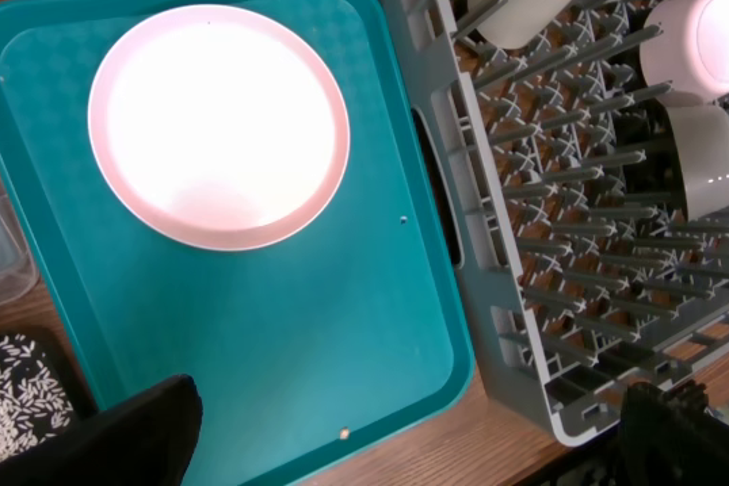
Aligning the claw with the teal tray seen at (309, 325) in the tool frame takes 8.9 centimeters left and 16.3 centimeters down.
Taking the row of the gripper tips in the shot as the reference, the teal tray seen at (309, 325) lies above it.
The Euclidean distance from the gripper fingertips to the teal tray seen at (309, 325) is 30.7 centimeters.
